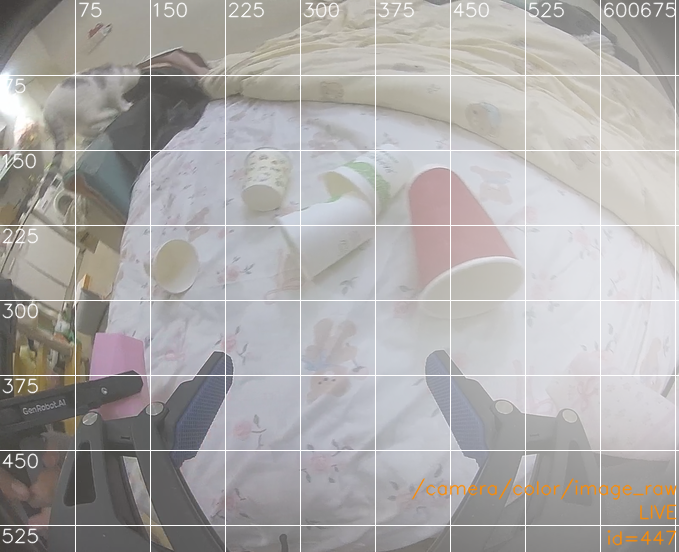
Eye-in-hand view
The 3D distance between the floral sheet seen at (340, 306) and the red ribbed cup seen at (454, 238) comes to 12.4 centimetres.
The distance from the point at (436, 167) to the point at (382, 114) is 22.1 centimetres.
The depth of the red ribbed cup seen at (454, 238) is 17.1 centimetres.
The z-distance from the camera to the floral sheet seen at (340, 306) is 24.9 centimetres.
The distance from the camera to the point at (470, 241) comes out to 16.1 centimetres.
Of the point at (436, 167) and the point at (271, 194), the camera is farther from the point at (271, 194).
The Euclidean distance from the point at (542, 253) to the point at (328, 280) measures 22.6 centimetres.
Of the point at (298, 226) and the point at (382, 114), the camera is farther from the point at (382, 114).
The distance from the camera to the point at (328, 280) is 26.7 centimetres.
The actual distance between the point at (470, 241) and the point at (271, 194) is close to 24.6 centimetres.
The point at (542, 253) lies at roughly 19.4 centimetres from the camera.
